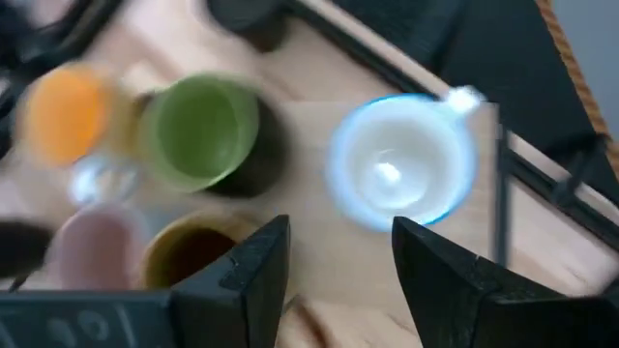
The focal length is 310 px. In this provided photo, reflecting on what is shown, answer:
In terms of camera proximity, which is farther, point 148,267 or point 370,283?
point 370,283

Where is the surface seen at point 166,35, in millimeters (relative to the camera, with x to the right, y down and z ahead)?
(-257, -244, 542)

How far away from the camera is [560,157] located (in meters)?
0.406

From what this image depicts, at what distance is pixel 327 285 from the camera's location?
296mm

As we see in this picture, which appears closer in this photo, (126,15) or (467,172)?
(467,172)

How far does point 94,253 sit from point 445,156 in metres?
0.313

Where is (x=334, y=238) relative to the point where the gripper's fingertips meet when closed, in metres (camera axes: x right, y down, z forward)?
(0.008, 0.041, 0.187)

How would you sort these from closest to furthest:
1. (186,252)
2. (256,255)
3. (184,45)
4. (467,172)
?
(256,255)
(467,172)
(186,252)
(184,45)

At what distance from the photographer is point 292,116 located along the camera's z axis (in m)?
0.319

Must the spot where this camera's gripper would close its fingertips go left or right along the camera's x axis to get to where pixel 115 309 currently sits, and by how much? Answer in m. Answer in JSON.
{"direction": "left", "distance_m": 0.032}

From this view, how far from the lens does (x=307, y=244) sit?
304mm

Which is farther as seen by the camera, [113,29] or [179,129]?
[113,29]

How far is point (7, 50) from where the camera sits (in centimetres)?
52.9

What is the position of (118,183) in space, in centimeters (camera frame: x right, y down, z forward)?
(-18.8, 0.8, 29.8)

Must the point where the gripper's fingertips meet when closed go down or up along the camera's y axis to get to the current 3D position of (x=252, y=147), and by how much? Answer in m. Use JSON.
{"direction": "up", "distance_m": 0.038}

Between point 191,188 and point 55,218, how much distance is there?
19.82 inches

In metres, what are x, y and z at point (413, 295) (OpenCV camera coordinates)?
(0.027, 0.033, 0.087)

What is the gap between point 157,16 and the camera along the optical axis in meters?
0.551

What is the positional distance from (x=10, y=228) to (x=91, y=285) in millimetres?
341

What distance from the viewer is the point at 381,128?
202 mm

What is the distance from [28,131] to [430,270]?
33.0cm

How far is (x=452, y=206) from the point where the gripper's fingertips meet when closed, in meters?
0.111

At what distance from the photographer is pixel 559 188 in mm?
378

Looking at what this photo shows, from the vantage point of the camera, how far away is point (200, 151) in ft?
0.890

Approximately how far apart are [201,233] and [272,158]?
7.7cm

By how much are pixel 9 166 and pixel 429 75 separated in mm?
753

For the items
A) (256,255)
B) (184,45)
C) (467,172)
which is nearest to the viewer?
(256,255)
